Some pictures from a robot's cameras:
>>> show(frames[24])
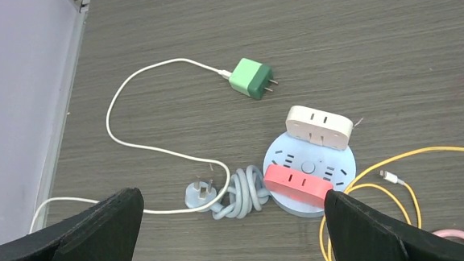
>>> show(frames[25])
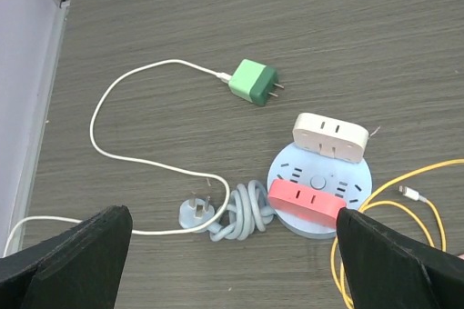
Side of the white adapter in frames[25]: right.
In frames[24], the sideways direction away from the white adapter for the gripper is left.
